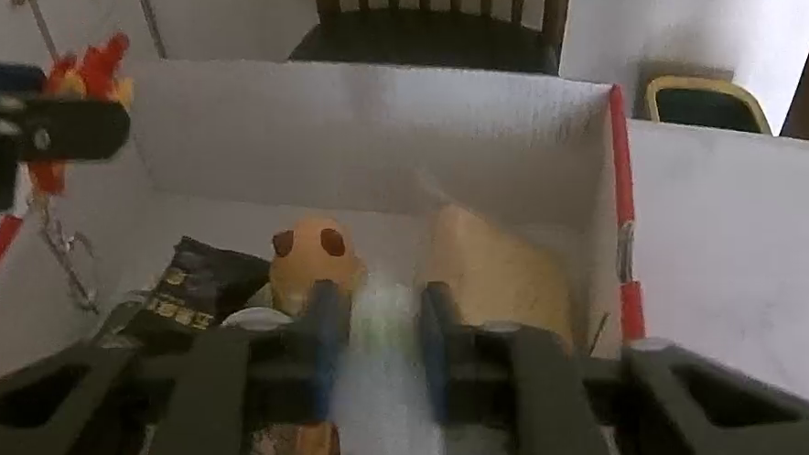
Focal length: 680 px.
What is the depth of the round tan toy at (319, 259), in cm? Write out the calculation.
Physical size ≈ 4.0 cm
Edges: (269, 278), (352, 247)
Size in pixels = sqrt((352 - 269)^2 + (278 - 247)^2) = 89 px
Depth = focal length * physical size / size in pixels = 680 * 4.0 / 89 = 30.6 cm
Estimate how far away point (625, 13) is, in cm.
113.3
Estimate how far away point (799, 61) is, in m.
1.138
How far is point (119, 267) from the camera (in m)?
0.378
